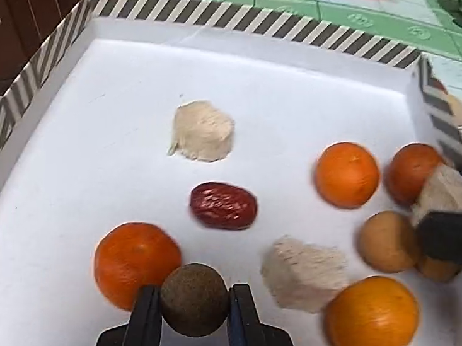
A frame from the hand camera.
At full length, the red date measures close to 2.8 centimetres.
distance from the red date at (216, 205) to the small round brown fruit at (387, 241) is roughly 7.3 centimetres
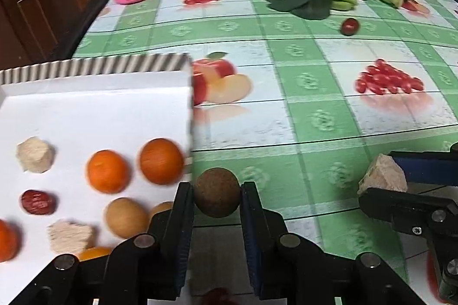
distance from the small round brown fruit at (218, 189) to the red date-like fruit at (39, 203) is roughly 13.6 centimetres
